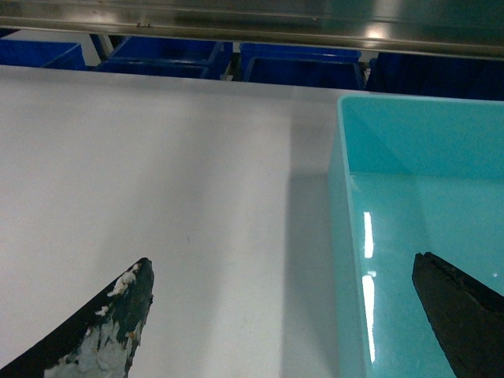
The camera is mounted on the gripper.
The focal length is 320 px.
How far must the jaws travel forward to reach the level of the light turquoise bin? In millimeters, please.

234

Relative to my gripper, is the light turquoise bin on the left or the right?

right

